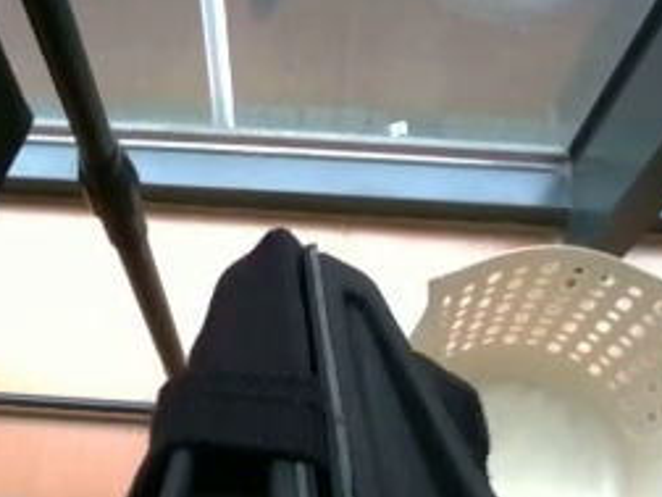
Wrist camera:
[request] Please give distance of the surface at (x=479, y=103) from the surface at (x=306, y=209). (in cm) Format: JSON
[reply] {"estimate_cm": 31}
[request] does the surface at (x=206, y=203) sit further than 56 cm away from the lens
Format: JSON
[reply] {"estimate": true}
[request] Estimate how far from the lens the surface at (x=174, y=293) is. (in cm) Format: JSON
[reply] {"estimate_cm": 133}
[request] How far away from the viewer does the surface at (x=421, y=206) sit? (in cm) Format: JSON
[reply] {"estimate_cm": 139}
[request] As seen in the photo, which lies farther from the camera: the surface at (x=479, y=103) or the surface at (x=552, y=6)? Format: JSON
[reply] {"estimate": "surface at (x=479, y=103)"}
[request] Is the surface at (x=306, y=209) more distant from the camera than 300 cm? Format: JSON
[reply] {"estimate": false}
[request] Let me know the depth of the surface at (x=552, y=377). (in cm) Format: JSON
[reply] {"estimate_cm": 126}
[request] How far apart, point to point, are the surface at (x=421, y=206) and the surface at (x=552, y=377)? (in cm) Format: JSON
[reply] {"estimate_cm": 33}
